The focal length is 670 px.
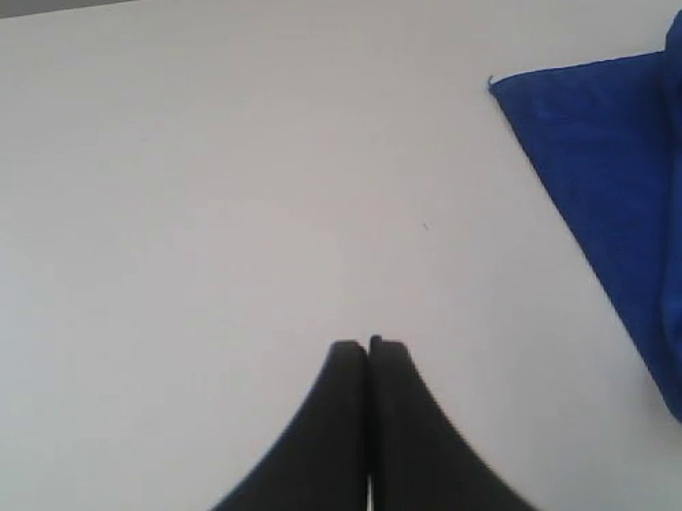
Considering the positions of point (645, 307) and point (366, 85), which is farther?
point (366, 85)

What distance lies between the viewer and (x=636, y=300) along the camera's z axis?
384mm

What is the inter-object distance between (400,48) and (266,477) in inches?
21.15

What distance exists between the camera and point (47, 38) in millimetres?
606

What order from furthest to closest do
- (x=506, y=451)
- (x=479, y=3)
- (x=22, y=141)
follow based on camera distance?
(x=479, y=3) → (x=22, y=141) → (x=506, y=451)

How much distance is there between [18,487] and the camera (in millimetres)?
338

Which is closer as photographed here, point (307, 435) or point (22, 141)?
point (307, 435)

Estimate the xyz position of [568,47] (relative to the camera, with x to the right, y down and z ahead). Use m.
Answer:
(0.192, -0.176, 0.556)

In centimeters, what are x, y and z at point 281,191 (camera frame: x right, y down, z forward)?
(-4.1, -4.4, 46.3)

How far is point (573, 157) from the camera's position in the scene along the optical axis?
463 mm

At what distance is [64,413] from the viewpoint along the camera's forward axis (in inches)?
14.26

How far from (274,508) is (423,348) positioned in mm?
313

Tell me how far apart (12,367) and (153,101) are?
243 millimetres

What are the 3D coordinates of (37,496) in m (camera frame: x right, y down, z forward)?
(-0.144, 0.114, 0.335)

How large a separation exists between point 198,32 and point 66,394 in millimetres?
363

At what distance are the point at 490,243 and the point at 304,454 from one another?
358 millimetres

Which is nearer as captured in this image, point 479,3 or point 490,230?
point 490,230

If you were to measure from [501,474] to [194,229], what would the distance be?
241 millimetres

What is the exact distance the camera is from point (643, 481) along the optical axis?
0.32 metres

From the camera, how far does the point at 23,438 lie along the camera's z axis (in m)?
0.35

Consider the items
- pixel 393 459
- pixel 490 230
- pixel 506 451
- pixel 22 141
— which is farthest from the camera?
pixel 22 141

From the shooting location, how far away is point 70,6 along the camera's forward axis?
0.72 m

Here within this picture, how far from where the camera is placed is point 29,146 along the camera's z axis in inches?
19.90
